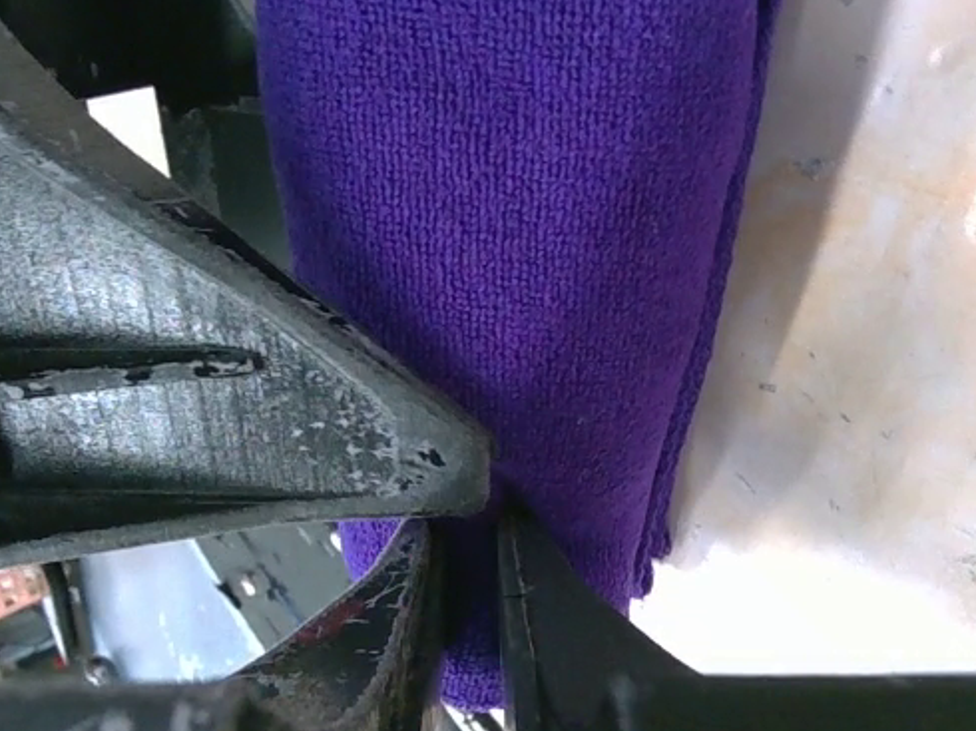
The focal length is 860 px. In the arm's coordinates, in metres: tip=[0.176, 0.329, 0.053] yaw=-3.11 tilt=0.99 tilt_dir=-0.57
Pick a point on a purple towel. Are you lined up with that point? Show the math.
Purple towel: at (516, 156)
Spot straight below the gripper: (649, 453)
Error right in the picture: about 0.020 m, ignoring height (the point only appears left of the landing spot because of the viewpoint)
Error up in the picture: about 0.062 m
Picture right, in the arm's axes = (cos(yaw), sin(yaw)) = (cos(-3.11), sin(-3.11)) = (-1.000, -0.032)
Picture up, in the arm's axes = (-sin(yaw), cos(yaw)) = (0.032, -1.000)
Move = error right * picture right + error up * picture up = 0.020 * (-1.000, -0.032) + 0.062 * (0.032, -1.000) = (-0.018, -0.063) m
Goal = tip + move = (0.176, 0.329) + (-0.018, -0.063) = (0.158, 0.266) m
Length of the move = sqrt((-0.018)^2 + (-0.063)^2) = 0.066 m
Lined up (within 0.02 m)? 0.066 >= 0.02, so no
